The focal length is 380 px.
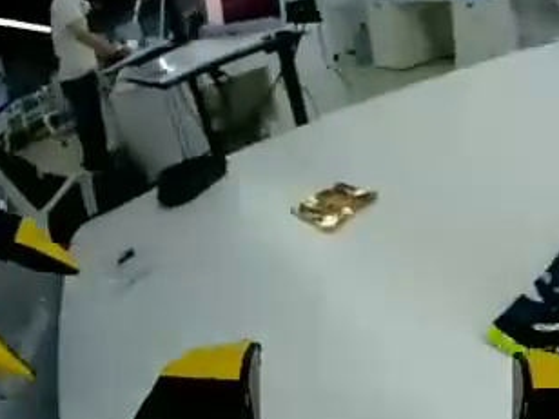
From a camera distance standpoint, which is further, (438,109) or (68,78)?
(68,78)

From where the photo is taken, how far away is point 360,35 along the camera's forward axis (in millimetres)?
3846

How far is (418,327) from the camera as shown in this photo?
205 millimetres

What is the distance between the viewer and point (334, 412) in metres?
0.177

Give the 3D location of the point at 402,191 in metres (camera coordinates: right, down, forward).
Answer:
(0.109, -0.016, 0.331)

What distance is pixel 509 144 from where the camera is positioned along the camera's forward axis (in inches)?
13.61

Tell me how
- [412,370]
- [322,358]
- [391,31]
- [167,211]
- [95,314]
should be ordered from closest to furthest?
[412,370]
[322,358]
[95,314]
[167,211]
[391,31]

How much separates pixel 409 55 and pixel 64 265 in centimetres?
362.7

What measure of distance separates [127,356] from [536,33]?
6.659 ft

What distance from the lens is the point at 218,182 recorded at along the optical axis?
0.455 meters

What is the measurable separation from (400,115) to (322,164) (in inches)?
6.15

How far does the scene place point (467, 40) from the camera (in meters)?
2.334

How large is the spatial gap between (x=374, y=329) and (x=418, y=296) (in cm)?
3.6

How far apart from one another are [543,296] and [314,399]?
0.470 ft

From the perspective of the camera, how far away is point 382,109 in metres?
0.524

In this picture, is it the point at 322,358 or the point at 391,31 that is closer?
the point at 322,358

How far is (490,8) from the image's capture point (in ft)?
6.557

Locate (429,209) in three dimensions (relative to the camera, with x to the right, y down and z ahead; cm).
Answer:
(12.1, 0.1, 29.5)

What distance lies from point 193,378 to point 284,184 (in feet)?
1.069

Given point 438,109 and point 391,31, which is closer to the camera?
point 438,109

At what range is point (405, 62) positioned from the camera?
327.8 centimetres

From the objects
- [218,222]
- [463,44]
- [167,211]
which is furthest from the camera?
[463,44]

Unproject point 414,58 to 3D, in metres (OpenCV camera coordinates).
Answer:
(1.237, -1.432, 3.269)
